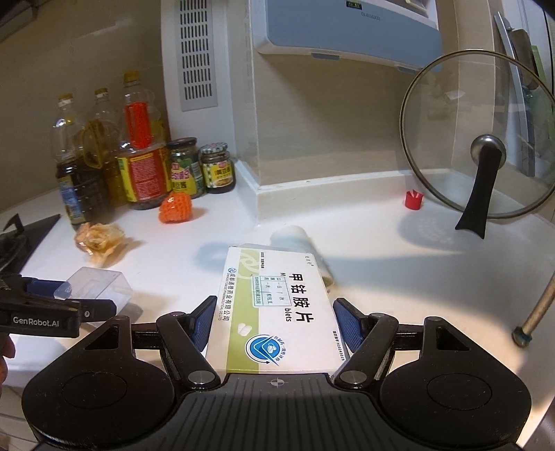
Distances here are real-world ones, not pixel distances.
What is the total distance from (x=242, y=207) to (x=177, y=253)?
0.530 ft

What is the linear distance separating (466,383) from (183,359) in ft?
0.251

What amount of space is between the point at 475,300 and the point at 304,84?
1.237 ft

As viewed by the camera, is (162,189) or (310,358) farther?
(162,189)

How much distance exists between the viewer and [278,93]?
33.2cm

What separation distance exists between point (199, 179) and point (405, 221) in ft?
1.350

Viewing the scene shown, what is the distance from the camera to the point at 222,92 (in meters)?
0.500

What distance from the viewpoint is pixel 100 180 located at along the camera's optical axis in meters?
0.426

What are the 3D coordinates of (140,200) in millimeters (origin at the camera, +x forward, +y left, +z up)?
(486, 283, 82)

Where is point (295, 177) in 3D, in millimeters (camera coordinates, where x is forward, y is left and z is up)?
(408, -30, 101)

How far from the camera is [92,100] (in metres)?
0.494

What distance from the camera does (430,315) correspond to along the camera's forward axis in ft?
0.772

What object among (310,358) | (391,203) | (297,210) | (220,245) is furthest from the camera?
(391,203)

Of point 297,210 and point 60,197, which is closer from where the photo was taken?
point 297,210

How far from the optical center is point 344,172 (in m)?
0.430

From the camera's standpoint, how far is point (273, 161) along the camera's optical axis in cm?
38.5

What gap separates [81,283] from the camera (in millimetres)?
204

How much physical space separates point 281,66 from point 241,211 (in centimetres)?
25.7

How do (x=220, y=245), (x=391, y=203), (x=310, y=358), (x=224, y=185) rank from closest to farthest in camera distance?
(x=310, y=358), (x=220, y=245), (x=391, y=203), (x=224, y=185)

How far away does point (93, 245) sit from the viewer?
32.6 cm

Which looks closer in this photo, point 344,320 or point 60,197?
point 344,320

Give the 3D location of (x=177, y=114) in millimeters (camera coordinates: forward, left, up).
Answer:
(495, 218, 276)

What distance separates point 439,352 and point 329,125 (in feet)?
1.269
